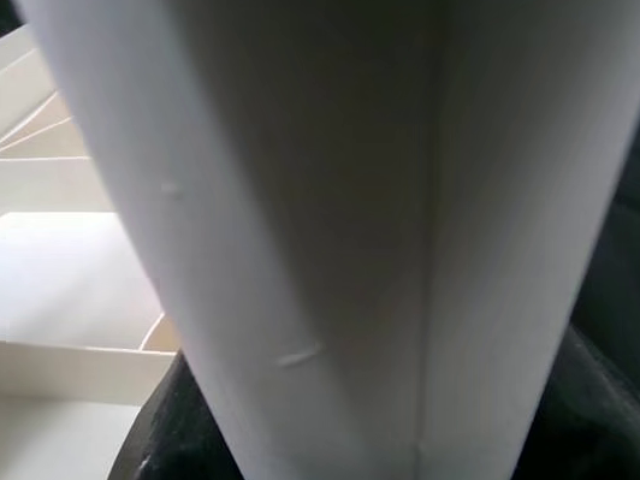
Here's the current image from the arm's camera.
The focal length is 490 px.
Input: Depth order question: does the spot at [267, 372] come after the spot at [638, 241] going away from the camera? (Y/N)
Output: N
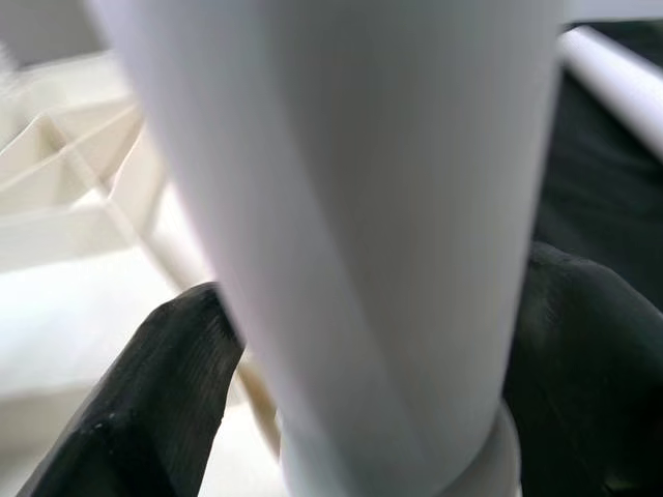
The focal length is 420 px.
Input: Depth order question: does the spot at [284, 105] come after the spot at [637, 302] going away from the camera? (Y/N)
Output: N
